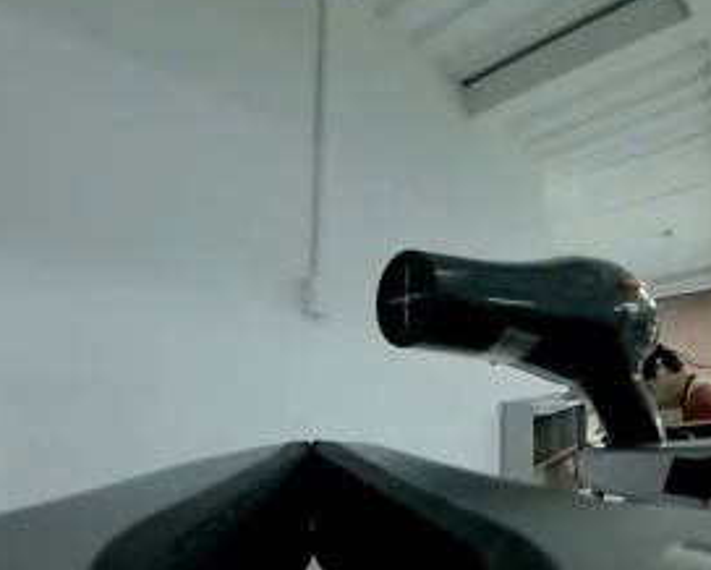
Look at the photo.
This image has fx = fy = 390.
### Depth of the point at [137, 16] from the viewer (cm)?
roughly 71.2 centimetres

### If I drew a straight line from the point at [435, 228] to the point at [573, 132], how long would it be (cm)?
roughly 166.1 centimetres

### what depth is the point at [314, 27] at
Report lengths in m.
roughly 1.166 metres

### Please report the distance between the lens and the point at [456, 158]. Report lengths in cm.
roughly 169.0 centimetres

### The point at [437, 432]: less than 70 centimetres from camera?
no

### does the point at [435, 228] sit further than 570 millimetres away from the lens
yes

